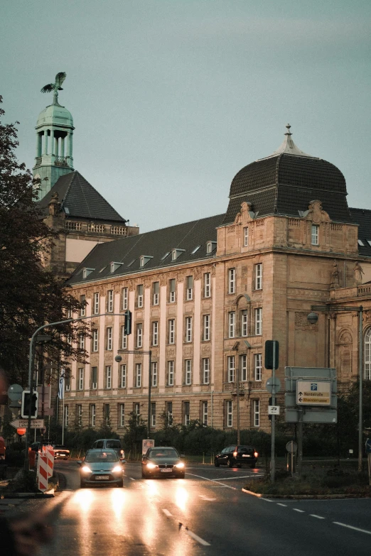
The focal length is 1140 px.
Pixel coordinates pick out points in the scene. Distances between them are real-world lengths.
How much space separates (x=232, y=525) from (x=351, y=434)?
162 ft

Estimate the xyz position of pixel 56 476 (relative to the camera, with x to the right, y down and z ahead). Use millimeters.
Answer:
(-5384, 8306, 47438)

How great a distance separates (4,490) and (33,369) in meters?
7.38

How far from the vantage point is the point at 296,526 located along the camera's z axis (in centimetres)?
2317

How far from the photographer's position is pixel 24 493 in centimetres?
3428

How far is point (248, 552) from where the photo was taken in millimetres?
18141

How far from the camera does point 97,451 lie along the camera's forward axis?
43.4 meters

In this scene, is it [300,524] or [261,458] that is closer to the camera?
[300,524]

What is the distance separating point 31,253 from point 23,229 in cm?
159

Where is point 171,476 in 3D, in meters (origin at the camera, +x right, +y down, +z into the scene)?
(-0.61, 8.76, 50.19)

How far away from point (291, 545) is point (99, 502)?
44.2 ft

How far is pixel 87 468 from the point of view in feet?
139

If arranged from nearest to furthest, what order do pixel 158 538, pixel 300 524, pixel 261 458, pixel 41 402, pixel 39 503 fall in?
pixel 158 538 < pixel 300 524 < pixel 39 503 < pixel 41 402 < pixel 261 458

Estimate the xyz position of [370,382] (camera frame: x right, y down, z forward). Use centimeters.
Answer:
(1213, 684, 7444)

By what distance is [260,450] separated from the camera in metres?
78.8

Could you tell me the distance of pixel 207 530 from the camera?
72.3ft

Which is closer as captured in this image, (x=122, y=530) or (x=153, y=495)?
(x=122, y=530)

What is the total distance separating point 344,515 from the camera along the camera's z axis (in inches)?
1037

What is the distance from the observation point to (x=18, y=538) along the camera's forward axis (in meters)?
20.2

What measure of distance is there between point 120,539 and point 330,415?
2024cm

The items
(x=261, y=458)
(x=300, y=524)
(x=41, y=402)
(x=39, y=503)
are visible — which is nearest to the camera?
(x=300, y=524)

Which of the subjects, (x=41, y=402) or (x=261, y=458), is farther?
(x=261, y=458)

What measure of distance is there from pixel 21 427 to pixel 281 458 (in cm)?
3723
